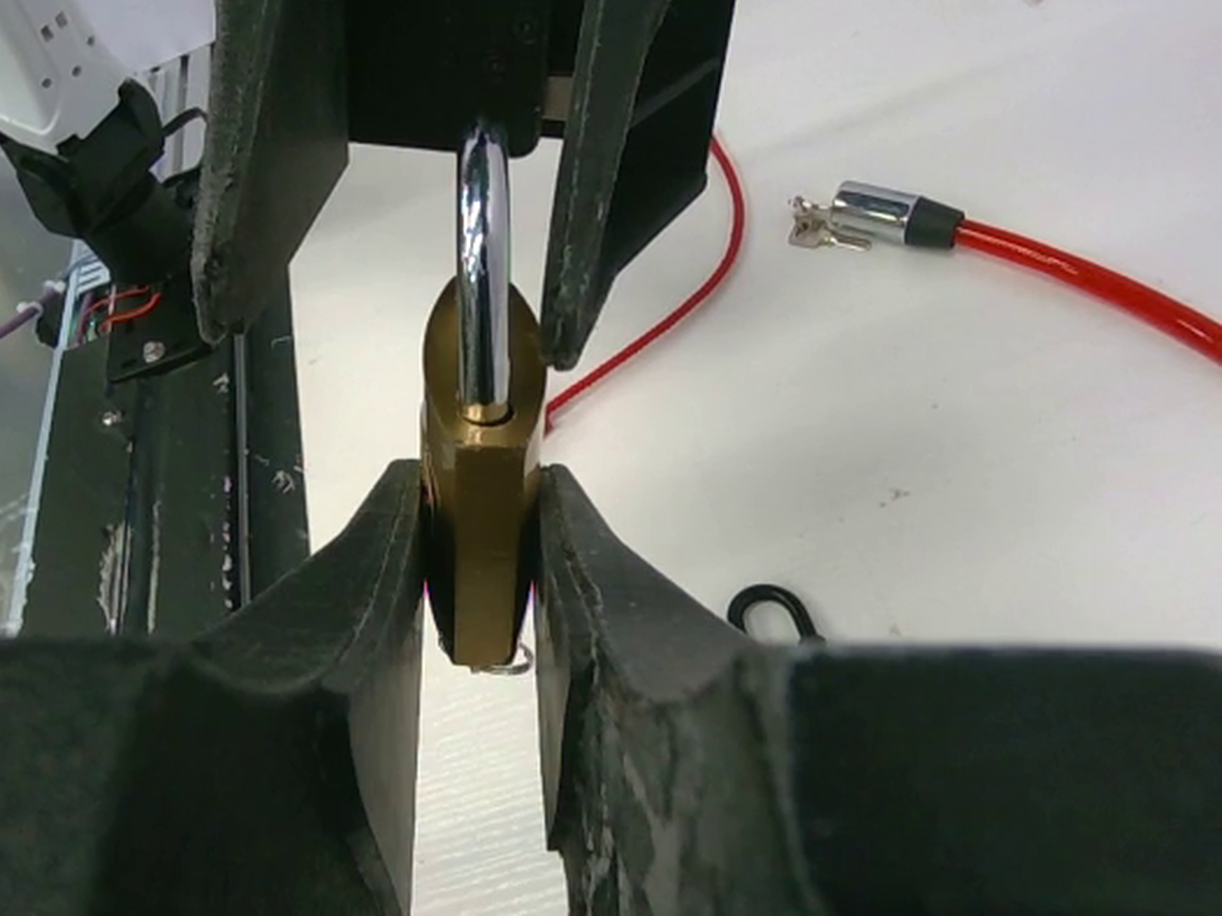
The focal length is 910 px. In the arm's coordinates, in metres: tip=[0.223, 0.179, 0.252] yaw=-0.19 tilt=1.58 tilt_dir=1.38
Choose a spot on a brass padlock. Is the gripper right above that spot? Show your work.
Brass padlock: at (483, 342)
Spot straight below the gripper: (677, 839)
Gap right in the image ≈ 0.013 m, after correcting for the viewing angle (in raw pixels, the point is left of the landing spot)
Gap up in the image ≈ -0.011 m, after correcting for the viewing angle (in raw pixels, the point is above the landing spot)
Image right, in the arm's axes = (cos(yaw), sin(yaw)) = (cos(-0.19), sin(-0.19)) = (0.982, -0.189)
Image up, in the arm's axes = (-sin(yaw), cos(yaw)) = (0.189, 0.982)
Move = gap right * image right + gap up * image up = 0.013 * (0.982, -0.189) + (-0.011) * (0.189, 0.982) = (0.011, -0.013) m
New position = tip + move = (0.223, 0.179) + (0.011, -0.013) = (0.234, 0.166) m
Length of the move = sqrt(0.011^2 + (-0.013)^2) = 0.017 m
Lined up (within 0.02 m)? 0.017 < 0.02, so yes
